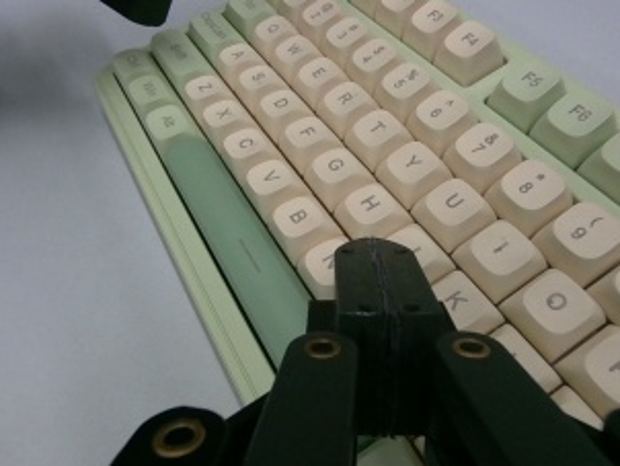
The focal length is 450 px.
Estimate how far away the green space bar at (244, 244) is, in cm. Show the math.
Actual span: about 1.7 cm
Edge pixels: (216, 260), (268, 231)
Apparent span = sqrt((268 - 216)^2 + (260 - 231)^2) = 60 px
Depth = focal length * actual span / apparent span = 450 * 1.7 / 60 = 12.8 cm
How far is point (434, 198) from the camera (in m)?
0.13
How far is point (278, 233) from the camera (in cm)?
13.1
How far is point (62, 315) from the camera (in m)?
0.16
